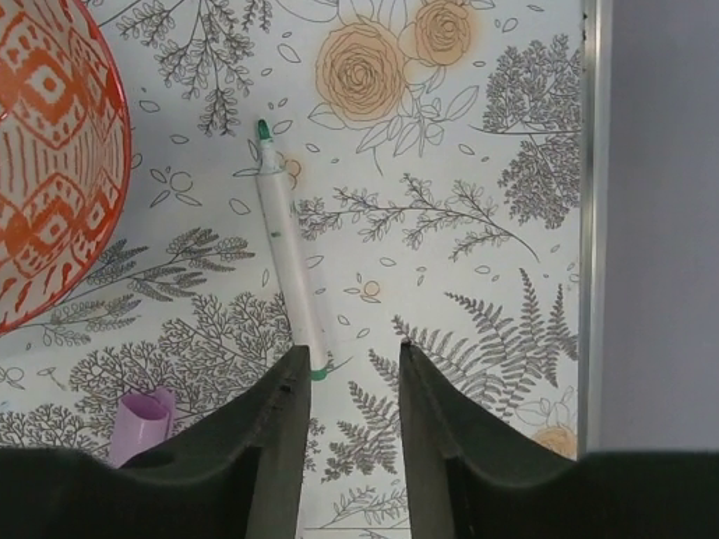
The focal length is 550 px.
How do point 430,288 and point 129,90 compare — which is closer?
point 129,90

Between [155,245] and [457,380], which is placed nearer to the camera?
[155,245]

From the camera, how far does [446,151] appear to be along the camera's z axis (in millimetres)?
249

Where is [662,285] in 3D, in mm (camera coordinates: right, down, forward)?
(167, 9, 300)

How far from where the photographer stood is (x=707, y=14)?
248 millimetres

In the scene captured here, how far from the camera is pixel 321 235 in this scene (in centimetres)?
23.7

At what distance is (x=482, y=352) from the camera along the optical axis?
0.931 feet

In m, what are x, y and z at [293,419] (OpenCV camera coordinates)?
(-0.012, 0.028, 0.103)

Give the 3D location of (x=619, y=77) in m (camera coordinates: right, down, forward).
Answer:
(0.137, -0.101, 0.290)

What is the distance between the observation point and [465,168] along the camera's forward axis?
10.02 inches

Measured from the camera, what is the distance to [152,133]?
204mm

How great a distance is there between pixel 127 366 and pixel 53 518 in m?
0.206

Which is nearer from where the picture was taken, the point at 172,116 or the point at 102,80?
the point at 102,80

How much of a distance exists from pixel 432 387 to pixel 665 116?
24.2cm

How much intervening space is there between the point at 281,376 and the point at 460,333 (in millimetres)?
176

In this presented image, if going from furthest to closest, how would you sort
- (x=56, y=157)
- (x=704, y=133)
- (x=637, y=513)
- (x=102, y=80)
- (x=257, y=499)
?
(x=704, y=133) > (x=56, y=157) > (x=102, y=80) > (x=257, y=499) > (x=637, y=513)

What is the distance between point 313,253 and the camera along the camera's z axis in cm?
23.8

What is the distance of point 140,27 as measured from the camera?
7.66 inches

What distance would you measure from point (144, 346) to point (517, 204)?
0.183m

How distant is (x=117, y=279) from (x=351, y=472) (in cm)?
14.6

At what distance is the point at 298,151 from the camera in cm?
22.5

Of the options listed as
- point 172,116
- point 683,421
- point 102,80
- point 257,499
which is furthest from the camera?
point 683,421

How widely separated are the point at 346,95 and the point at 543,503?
0.208 meters
